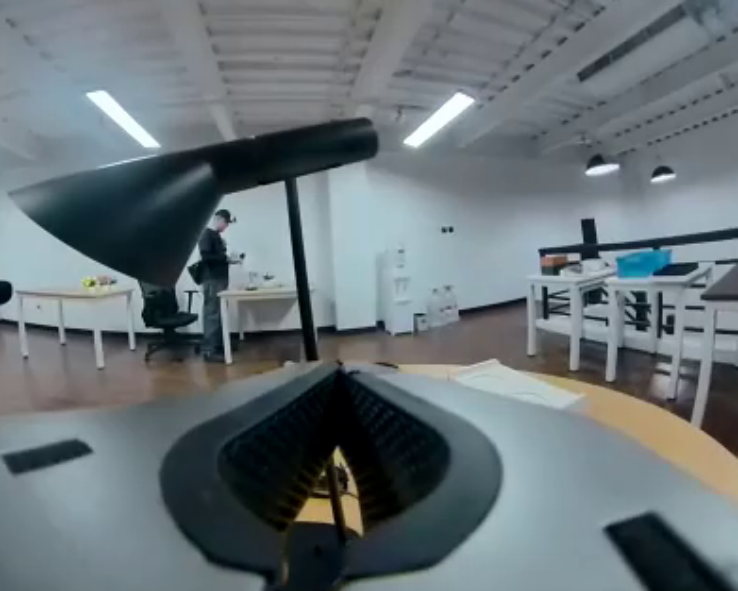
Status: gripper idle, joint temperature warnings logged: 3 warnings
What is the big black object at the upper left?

It is a black desk lamp with a cone-shaped shade.

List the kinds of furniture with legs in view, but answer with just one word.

Tables

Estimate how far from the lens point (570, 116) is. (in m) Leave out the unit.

3.33

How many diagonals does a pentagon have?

A pentagon has five diagonals.

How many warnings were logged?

The status message reports 3 warnings.

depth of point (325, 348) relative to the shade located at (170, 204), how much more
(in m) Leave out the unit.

3.27

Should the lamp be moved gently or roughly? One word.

Gently

